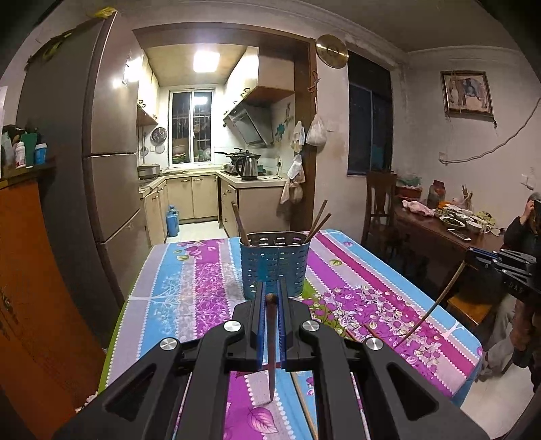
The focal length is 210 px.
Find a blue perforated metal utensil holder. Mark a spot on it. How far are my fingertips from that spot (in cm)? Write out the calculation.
Where the fingertips would meet: pixel (269, 285), depth: about 13.1 cm
Blue perforated metal utensil holder: pixel (273, 256), depth: about 42.9 cm
Forward = object depth - fingertip depth = 42.9 - 13.1 = 29.8 cm
Right of the fingertips: about 0.8 cm
Down from the fingertips: about 1.8 cm
Distance = sqrt(forward^2 + right^2 + down^2) = sqrt(29.8^2 + 0.8^2 + 1.8^2) = 29.9 cm
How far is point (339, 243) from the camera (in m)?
0.772
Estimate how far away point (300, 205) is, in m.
1.869
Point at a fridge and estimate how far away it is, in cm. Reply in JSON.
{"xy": [100, 245], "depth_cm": 64.5}
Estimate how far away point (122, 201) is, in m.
0.841
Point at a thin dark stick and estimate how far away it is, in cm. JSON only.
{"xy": [305, 240], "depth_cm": 45.1}
